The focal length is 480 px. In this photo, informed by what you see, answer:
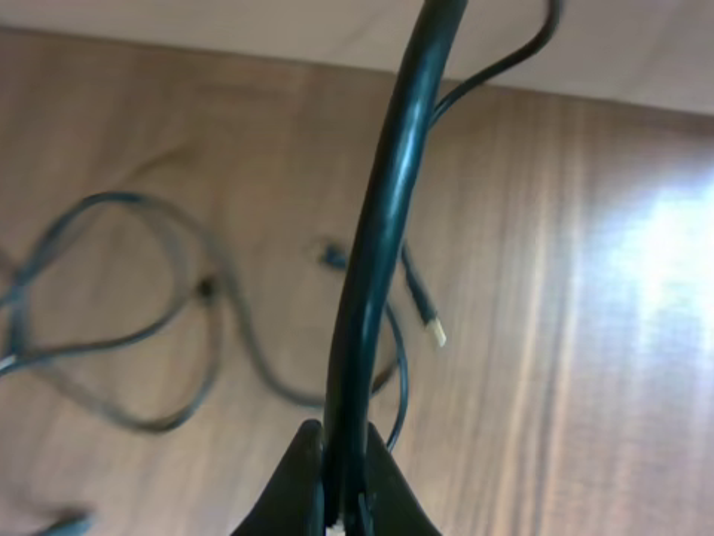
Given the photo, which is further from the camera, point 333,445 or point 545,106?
point 545,106

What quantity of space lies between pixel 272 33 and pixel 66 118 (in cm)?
22.9

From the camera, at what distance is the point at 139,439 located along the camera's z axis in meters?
0.395

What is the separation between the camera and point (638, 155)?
0.411 meters

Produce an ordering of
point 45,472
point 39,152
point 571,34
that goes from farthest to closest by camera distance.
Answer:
1. point 39,152
2. point 45,472
3. point 571,34

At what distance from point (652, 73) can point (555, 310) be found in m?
0.202

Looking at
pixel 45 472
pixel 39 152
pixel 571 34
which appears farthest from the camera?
pixel 39 152

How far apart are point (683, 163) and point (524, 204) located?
0.443 feet

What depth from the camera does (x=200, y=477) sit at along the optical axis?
1.260ft

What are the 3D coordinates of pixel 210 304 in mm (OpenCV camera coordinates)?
(-128, 32, 416)

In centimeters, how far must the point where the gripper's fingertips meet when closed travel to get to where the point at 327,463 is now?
1.9

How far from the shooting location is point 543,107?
429 mm

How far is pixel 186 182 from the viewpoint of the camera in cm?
44.3

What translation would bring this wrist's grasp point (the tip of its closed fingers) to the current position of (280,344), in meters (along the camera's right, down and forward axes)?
(-0.061, 0.030, 0.307)

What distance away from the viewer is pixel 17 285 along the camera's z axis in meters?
0.436

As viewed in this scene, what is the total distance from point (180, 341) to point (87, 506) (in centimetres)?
15.2

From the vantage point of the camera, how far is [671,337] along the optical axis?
14.86 inches

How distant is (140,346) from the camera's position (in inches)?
16.25

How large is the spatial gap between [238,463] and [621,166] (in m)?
0.400

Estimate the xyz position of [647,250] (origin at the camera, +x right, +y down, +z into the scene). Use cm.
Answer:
(23.3, -1.4, 39.3)

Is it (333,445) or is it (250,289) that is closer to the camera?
(333,445)

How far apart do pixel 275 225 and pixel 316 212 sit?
3.8 cm

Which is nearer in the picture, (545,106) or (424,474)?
(424,474)

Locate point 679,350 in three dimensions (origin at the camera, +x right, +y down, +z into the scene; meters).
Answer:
(0.246, 0.063, 0.375)

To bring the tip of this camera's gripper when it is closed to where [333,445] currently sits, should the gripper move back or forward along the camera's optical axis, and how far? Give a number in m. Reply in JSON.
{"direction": "back", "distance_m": 0.017}

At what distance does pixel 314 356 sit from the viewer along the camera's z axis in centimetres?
39.7

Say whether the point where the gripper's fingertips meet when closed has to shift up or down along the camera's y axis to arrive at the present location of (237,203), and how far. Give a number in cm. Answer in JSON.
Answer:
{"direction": "up", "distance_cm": 9.3}
